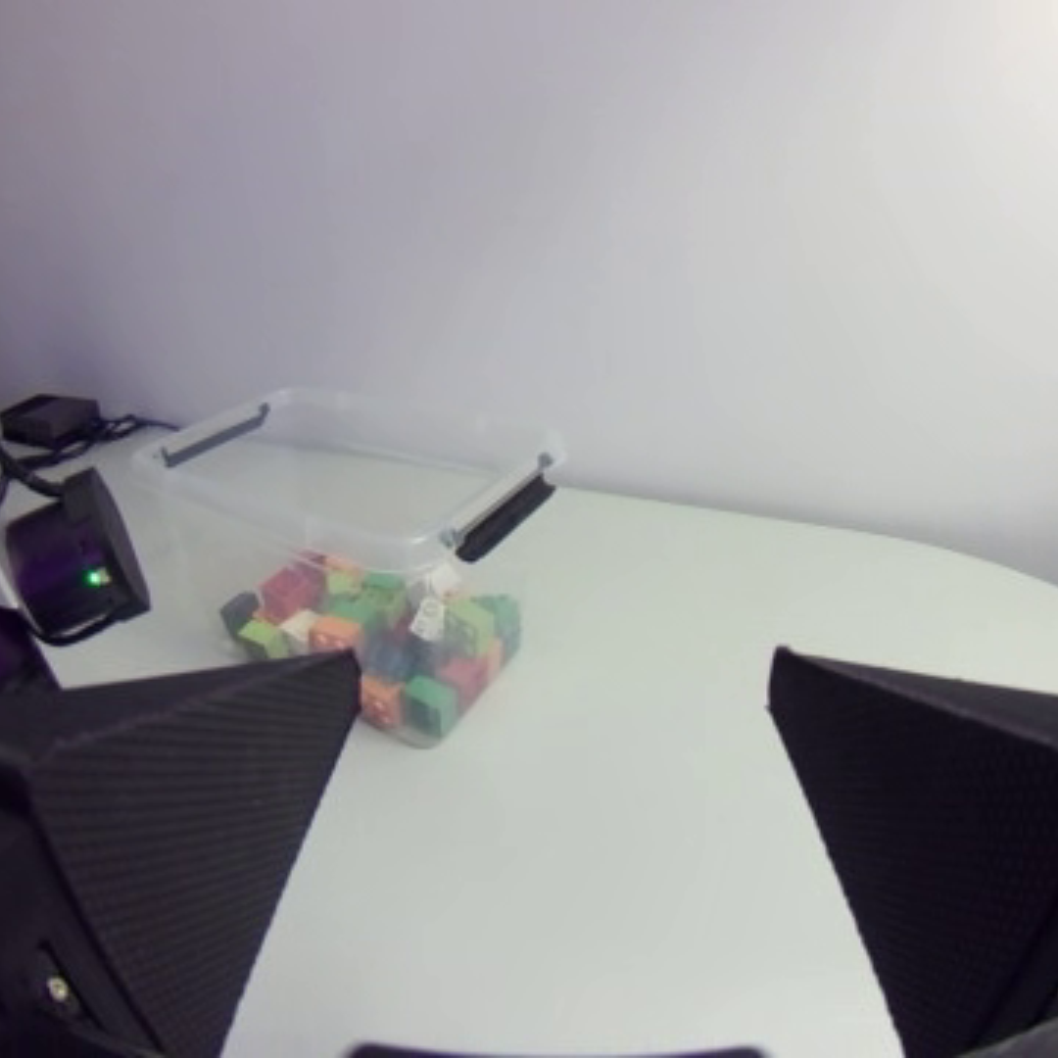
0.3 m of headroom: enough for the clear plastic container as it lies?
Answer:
Yes.
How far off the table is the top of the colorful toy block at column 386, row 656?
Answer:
Approximately 0.098 m.
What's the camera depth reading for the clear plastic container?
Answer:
Approximately 0.339 m.
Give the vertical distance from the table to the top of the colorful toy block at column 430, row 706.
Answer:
Approximately 0.059 m.
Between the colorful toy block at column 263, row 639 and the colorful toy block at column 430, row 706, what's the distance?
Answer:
Approximately 0.149 m.
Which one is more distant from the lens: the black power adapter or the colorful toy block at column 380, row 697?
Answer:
The black power adapter.
